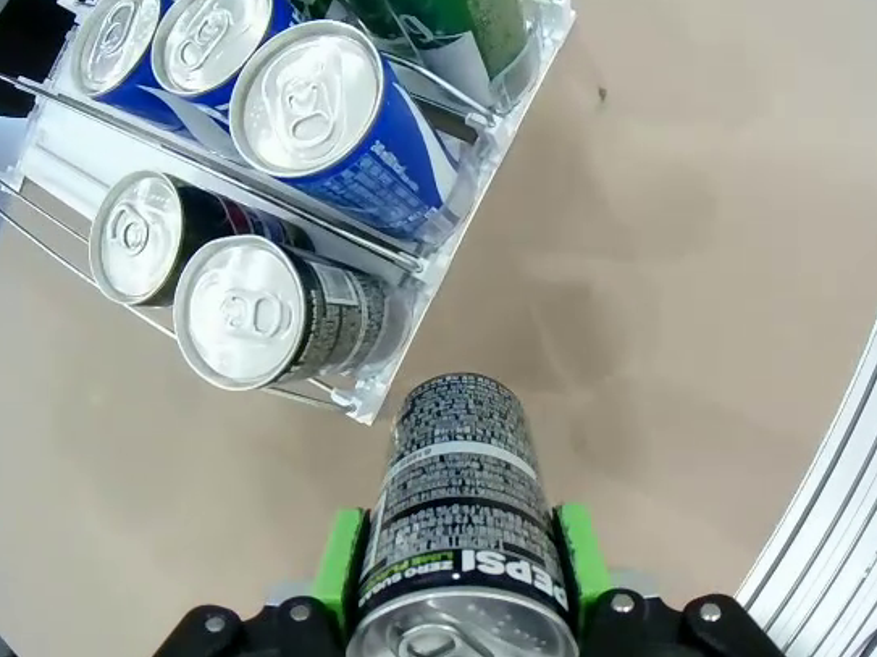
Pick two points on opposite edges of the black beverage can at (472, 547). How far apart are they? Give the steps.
True span ~ 4.3 cm
Edge pixels: (365, 547), (558, 547)
Span in the image = 558 - 365 = 193 px
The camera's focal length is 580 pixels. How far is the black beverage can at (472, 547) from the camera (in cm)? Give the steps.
Depth = focal length * true span / span in the image = 580 * 4.3 / 193 = 12.9 cm
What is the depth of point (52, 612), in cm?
37.5
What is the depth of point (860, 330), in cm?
26.0
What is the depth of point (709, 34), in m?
0.267
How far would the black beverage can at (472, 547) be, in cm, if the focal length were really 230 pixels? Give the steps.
Depth = focal length * true span / span in the image = 230 * 4.3 / 193 = 5.1 cm
